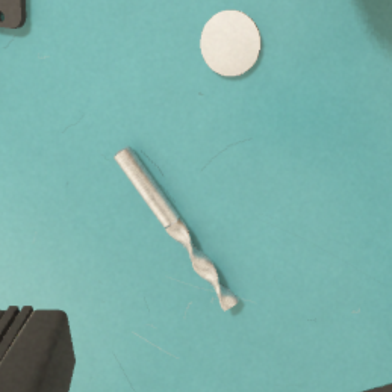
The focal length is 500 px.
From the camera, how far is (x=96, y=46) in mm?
197

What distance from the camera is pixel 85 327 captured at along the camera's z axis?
24.0 cm

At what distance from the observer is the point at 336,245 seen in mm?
193

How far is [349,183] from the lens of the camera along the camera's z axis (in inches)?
7.28

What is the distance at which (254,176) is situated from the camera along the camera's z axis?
0.638 ft
